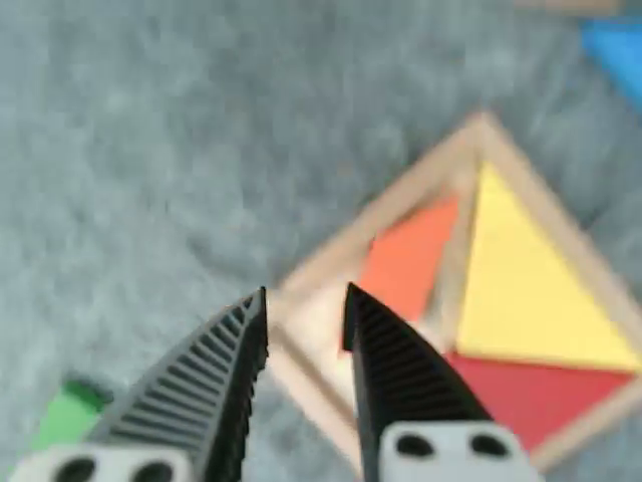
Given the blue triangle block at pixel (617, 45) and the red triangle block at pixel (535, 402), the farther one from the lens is the red triangle block.
